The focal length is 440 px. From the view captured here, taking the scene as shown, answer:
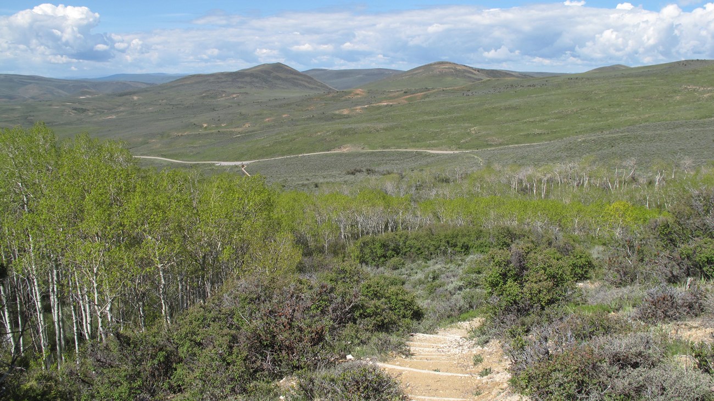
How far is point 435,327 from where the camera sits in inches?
571

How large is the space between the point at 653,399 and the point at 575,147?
8157 cm

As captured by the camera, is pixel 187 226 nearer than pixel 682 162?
Yes

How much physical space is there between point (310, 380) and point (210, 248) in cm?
1637

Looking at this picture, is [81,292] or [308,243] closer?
[81,292]

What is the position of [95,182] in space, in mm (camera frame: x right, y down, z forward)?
(-11892, -800, 20062)

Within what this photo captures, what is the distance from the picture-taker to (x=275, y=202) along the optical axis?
32.7 metres

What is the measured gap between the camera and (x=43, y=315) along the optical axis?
2003cm

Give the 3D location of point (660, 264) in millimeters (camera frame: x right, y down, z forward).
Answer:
(8889, 1879, 12883)

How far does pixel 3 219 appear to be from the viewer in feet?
64.0

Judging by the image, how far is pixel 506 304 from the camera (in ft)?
38.9

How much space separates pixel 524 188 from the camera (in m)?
66.2

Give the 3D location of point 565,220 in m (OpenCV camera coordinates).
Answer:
(20.30, 1.98, 42.91)

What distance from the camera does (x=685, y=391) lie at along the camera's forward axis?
19.7ft

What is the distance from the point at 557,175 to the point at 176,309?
57173 millimetres

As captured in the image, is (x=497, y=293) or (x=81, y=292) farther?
(x=81, y=292)

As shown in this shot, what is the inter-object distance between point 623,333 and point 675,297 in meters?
2.23

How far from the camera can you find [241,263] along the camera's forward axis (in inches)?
1003

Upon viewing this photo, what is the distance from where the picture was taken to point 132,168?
26.6 meters

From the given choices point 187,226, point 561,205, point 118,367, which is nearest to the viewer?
point 118,367

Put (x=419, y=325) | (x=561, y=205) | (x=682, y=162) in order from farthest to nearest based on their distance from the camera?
(x=682, y=162) → (x=561, y=205) → (x=419, y=325)

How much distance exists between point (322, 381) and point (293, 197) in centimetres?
3758

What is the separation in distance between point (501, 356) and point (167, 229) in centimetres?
1646
